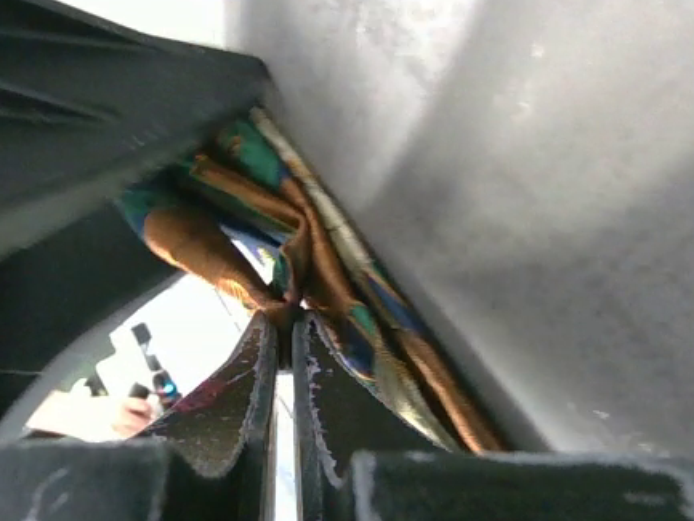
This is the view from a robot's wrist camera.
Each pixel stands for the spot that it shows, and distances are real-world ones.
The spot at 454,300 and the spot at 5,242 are 8.4 centimeters apart.
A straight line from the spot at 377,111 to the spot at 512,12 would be 3.8 centimeters long.
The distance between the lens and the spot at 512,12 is 7.5 centimeters.
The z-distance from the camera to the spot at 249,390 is 9.6 centimeters.
